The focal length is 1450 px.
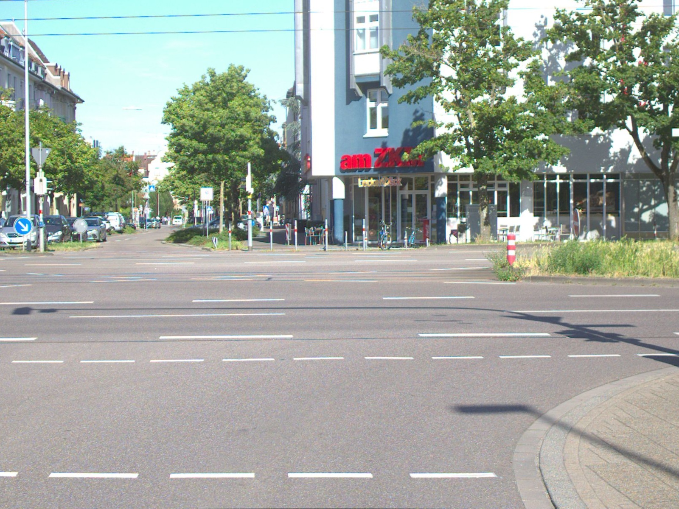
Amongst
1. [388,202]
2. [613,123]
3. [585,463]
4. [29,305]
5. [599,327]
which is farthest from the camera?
[388,202]

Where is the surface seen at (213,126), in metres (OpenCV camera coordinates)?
(-6.55, -6.64, 75.57)

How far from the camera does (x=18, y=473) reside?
8641mm

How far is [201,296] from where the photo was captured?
24057 millimetres

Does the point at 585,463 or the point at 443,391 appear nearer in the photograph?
the point at 585,463

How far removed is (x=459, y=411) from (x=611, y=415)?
1.16m

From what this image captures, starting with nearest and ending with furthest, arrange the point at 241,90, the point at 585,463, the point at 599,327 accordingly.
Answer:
the point at 585,463 → the point at 599,327 → the point at 241,90

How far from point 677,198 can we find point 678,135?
6.92 m

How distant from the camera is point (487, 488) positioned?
27.3 feet

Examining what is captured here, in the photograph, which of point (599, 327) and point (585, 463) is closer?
point (585, 463)

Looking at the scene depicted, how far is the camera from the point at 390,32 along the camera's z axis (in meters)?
60.8

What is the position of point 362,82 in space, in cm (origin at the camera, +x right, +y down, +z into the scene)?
(99, -733, 6252)

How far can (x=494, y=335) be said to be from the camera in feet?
55.9

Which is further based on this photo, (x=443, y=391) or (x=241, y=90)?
(x=241, y=90)

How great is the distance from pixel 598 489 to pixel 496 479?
646mm

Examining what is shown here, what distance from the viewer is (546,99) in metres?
50.5

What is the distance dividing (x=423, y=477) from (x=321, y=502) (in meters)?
0.94

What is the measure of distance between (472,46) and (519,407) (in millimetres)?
50430

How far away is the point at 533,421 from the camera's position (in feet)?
35.2

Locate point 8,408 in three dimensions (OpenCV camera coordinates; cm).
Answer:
(-259, 120, 1136)

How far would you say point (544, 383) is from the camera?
12.8m

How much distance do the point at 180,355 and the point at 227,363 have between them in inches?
40.9

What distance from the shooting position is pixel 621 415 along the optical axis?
10911mm
